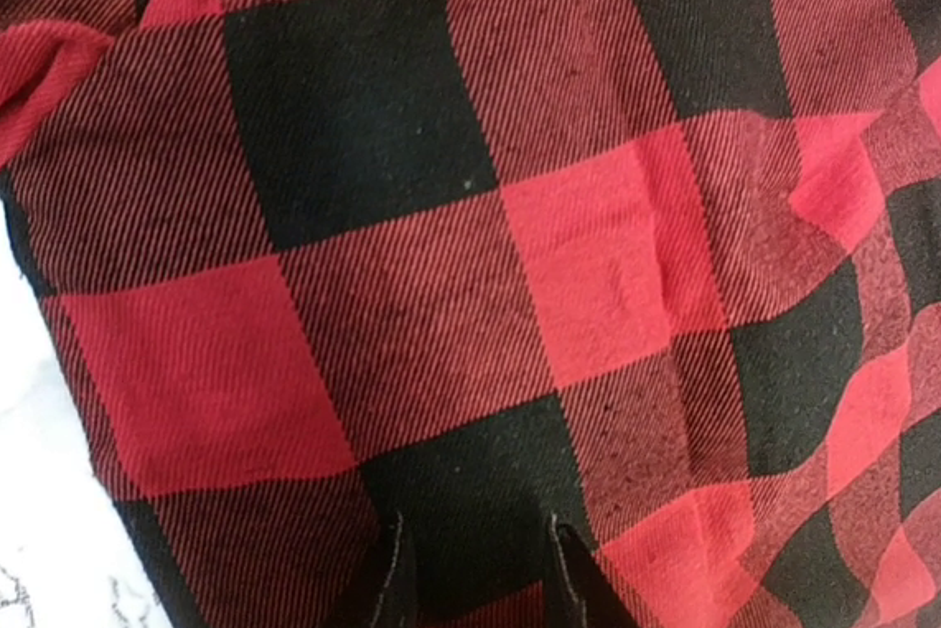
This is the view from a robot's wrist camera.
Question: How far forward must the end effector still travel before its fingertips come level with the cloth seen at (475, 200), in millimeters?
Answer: 26 millimeters or so.

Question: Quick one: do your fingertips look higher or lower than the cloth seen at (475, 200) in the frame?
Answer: In the frame, the fingertips appear lower than the cloth seen at (475, 200).

